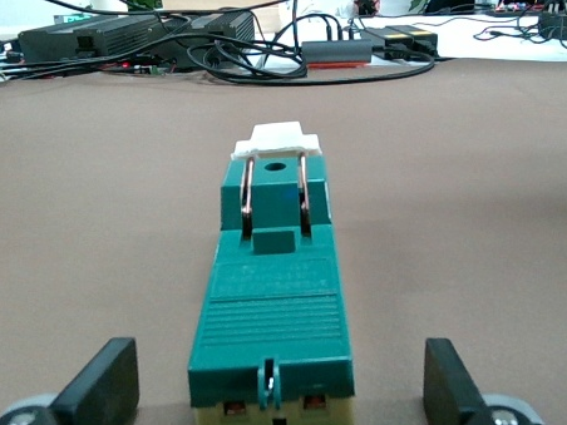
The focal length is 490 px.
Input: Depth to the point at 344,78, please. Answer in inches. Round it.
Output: 21
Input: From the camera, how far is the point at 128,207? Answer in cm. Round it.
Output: 29
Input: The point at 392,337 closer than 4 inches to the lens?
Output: No.
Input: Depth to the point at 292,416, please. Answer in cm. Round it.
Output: 14
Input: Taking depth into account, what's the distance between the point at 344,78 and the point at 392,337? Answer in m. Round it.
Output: 0.42
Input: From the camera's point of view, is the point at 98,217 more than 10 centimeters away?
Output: Yes.
